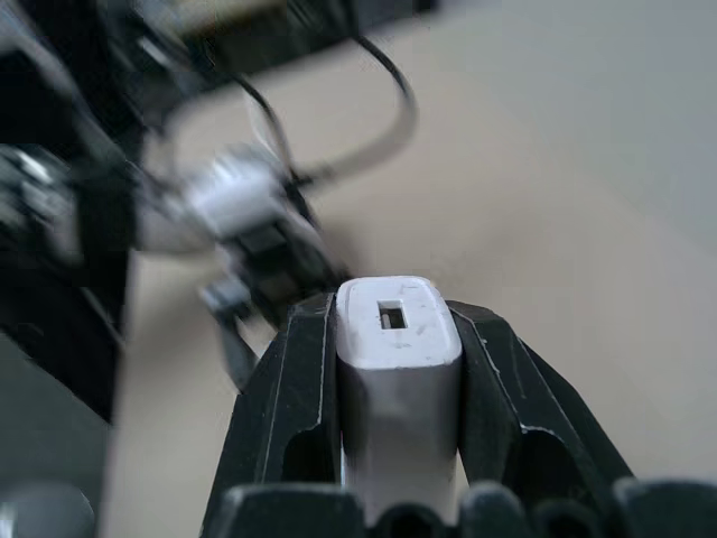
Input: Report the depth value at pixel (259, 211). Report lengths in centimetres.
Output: Somewhere near 22.7 centimetres.
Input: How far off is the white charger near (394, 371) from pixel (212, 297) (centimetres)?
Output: About 20.6 centimetres.
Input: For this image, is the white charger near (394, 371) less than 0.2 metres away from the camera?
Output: yes
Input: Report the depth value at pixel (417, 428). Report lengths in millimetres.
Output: Maybe 76 millimetres.
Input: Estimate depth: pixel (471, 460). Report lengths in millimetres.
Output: 73 millimetres or so.
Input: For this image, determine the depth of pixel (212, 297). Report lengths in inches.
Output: The camera is 10.1 inches from pixel (212, 297).
